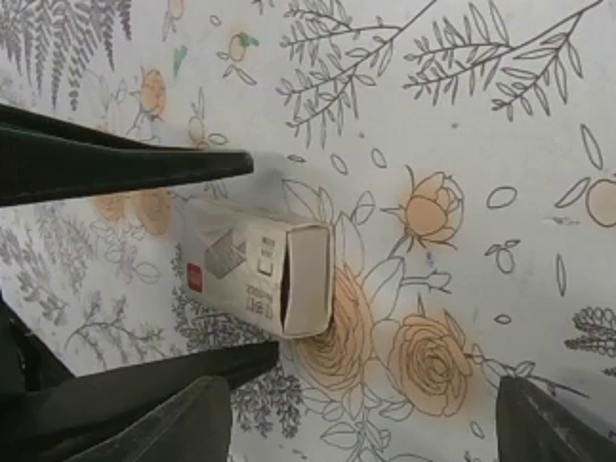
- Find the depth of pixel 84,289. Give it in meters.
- Around 0.359m.
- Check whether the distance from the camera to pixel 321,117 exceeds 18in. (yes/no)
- No.
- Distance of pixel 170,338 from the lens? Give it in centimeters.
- Around 29.5cm.
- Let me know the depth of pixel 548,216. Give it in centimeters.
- Around 15.4cm.
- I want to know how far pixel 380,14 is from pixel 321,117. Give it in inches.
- Around 1.3in.
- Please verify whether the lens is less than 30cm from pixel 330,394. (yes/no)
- Yes.
